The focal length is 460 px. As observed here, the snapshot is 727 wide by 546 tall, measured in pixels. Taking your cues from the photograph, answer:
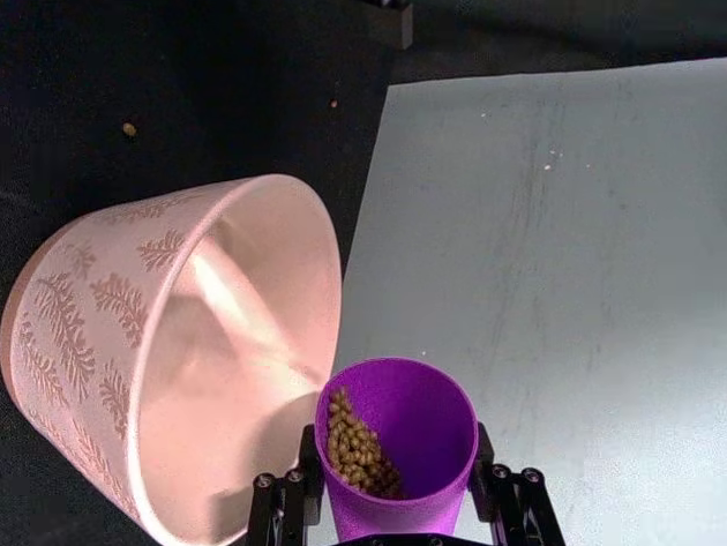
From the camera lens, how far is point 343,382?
0.525 feet

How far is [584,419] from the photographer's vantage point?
62.3 centimetres

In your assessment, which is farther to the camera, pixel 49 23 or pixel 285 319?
pixel 285 319

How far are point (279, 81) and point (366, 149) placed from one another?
16.7 centimetres

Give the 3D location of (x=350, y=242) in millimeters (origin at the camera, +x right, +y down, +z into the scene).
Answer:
(-13, -29, 443)

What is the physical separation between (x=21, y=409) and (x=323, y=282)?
5.00 inches

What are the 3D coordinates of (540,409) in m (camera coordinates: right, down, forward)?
(0.250, 0.193, 0.640)

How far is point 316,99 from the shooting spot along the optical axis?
0.341m

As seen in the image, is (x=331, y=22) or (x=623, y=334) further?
(x=623, y=334)

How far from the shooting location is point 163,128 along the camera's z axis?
20.5 cm

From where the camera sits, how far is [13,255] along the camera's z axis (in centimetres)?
15.2

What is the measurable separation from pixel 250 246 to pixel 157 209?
2.85 inches

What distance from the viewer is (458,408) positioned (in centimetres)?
15.4

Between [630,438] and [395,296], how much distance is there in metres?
0.381

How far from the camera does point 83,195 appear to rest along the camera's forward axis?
0.569 feet

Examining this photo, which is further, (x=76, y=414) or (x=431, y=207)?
(x=431, y=207)

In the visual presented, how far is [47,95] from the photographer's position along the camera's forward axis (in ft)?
0.510
